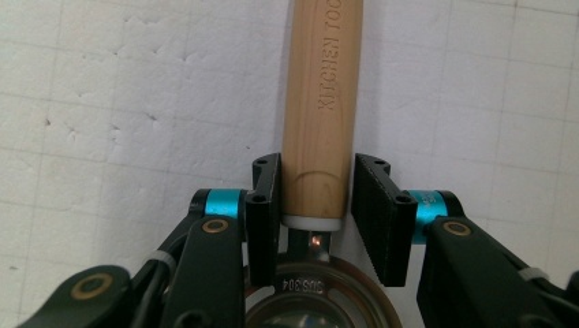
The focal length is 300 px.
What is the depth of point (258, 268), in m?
0.071
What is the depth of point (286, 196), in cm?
8.3
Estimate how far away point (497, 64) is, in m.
0.110
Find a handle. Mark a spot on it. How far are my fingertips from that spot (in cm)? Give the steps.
Where the fingertips would meet: at (314, 183), depth ≈ 11.4 cm
Handle: at (327, 30), depth ≈ 8.3 cm
Ahead = object depth - fingertip depth = 8.3 - 11.4 = -3.1 cm
Right of the fingertips ≈ 0.1 cm
Down from the fingertips ≈ -4.5 cm
Straight-line distance = √(ahead² + right² + down²) = √((-3.1)² + 0.1² + (-4.5)²) = 5.5 cm
